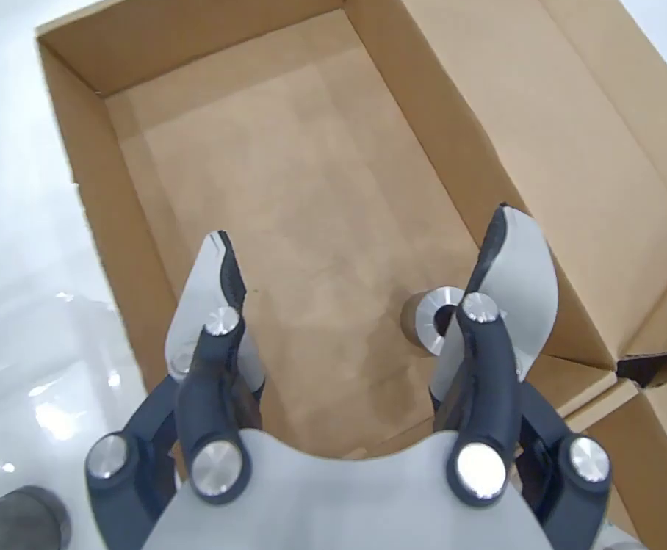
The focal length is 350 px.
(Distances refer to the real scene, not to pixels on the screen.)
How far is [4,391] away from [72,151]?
167mm

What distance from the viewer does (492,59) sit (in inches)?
8.12

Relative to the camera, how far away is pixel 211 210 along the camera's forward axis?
0.813ft

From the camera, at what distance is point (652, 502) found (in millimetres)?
199

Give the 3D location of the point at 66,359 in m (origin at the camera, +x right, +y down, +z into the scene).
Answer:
(-0.173, 0.054, 0.242)

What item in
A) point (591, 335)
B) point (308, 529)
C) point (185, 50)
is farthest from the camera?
point (185, 50)

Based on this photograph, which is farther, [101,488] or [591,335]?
[591,335]

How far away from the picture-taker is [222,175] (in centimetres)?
25.0

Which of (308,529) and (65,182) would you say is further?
(65,182)

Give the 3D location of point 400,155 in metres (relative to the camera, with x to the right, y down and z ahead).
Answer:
(0.047, -0.088, 0.248)

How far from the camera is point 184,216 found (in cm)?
24.8

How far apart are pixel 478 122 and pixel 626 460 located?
226 millimetres

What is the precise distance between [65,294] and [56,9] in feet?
0.788

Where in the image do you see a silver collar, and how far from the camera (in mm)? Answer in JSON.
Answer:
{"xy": [430, 318], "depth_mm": 190}

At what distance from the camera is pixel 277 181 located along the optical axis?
9.78 inches

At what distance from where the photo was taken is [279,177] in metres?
0.249

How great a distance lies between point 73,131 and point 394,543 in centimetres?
25.0

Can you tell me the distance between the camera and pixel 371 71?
0.833 ft
